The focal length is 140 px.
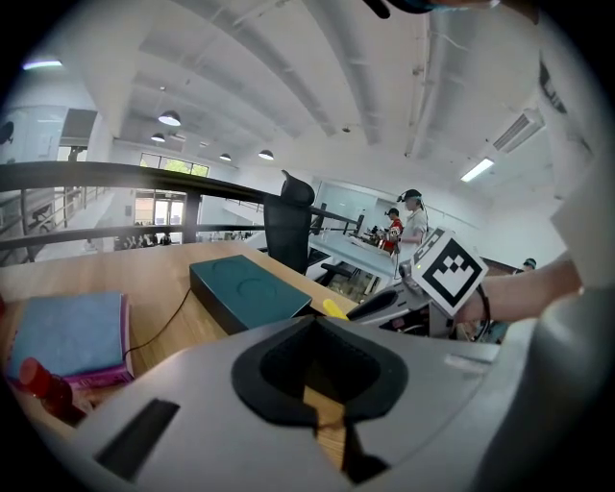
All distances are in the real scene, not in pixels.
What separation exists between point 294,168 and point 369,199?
2.86 m

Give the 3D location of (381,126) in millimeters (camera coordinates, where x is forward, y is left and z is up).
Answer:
(2886, -1871, 3015)

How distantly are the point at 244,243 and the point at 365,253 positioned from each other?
114.0cm

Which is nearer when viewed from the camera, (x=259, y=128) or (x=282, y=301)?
(x=282, y=301)

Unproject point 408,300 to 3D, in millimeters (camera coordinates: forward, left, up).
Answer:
(150, -123, -69)

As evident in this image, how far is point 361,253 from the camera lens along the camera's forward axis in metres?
1.33

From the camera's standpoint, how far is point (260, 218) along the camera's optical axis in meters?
5.02

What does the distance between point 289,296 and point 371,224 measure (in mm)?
4690

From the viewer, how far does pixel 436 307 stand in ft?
0.38

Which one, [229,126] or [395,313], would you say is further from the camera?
[229,126]

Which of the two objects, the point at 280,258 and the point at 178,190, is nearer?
the point at 178,190

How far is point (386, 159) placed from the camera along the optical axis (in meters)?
3.67

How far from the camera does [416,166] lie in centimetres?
332.5

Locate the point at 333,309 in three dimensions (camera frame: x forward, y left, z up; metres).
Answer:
(0.202, -0.038, -0.098)

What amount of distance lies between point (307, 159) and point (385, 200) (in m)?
2.97

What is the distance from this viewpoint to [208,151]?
484.0cm

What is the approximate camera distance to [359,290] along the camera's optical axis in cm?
229.5

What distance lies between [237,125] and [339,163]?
12.329 ft

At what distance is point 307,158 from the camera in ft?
15.43

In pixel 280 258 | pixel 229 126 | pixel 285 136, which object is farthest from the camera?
pixel 285 136

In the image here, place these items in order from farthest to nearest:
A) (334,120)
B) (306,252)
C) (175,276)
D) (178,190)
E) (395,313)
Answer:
(334,120) → (306,252) → (178,190) → (175,276) → (395,313)

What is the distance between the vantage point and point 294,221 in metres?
0.86

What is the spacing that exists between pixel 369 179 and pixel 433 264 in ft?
15.23
